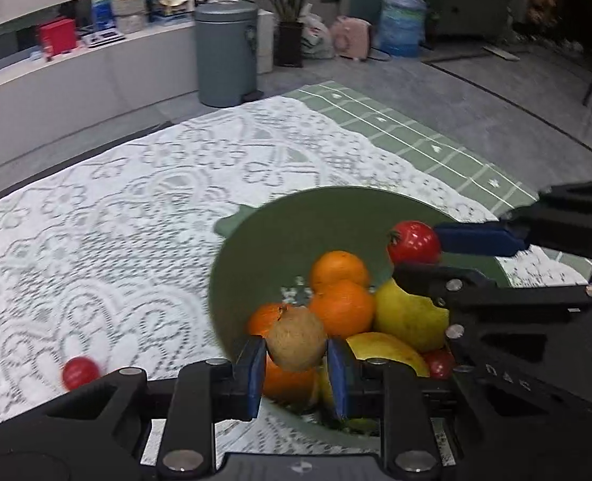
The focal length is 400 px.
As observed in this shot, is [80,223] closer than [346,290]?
No

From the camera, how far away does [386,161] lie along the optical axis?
0.483m

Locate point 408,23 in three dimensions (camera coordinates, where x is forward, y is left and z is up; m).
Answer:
(2.008, -0.654, 1.281)

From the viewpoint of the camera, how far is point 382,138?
52.9 centimetres

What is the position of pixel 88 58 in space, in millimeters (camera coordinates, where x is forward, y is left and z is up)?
(1188, 754, 665)

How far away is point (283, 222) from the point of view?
28.8 centimetres

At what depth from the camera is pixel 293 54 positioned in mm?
1815

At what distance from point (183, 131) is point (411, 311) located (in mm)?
403

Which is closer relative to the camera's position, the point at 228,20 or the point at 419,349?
the point at 419,349

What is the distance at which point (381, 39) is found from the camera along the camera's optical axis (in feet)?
7.023

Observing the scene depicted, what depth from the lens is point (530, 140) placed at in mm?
1511

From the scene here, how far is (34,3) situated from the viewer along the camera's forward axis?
42.59 inches

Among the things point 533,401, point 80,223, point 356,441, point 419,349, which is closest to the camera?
point 533,401

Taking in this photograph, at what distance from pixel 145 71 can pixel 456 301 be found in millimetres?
1551

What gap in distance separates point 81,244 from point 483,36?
10.921 ft

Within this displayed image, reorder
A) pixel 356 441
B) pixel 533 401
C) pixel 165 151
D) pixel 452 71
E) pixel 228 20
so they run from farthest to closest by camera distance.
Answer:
1. pixel 452 71
2. pixel 228 20
3. pixel 165 151
4. pixel 356 441
5. pixel 533 401

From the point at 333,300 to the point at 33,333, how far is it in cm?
24.9

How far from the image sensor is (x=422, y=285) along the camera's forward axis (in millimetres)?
181

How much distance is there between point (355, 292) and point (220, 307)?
0.092 m

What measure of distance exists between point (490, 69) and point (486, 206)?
7.887 ft

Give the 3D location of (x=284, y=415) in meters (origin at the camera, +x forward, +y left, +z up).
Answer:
(0.173, 0.005, -0.082)

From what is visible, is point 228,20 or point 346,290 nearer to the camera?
point 346,290

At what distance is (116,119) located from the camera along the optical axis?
55.17 inches
